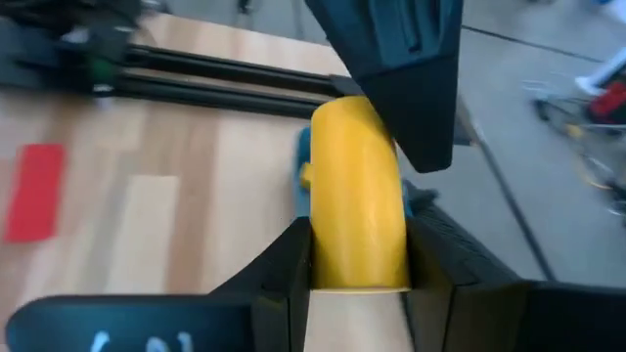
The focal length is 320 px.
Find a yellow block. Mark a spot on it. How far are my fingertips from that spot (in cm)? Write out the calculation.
Where the fingertips would meet: at (347, 232), depth ≈ 10.9 cm
Yellow block: at (350, 174), depth ≈ 9.8 cm
Forward = object depth - fingertip depth = 9.8 - 10.9 = -1.1 cm
Right of the fingertips ≈ 0.0 cm
Down from the fingertips ≈ -2.0 cm
Distance = sqrt(forward^2 + right^2 + down^2) = sqrt((-1.1)^2 + 0.0^2 + (-2.0)^2) = 2.3 cm
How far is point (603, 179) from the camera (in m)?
2.22
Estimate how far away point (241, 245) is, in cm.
31.2
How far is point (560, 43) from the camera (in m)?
3.38
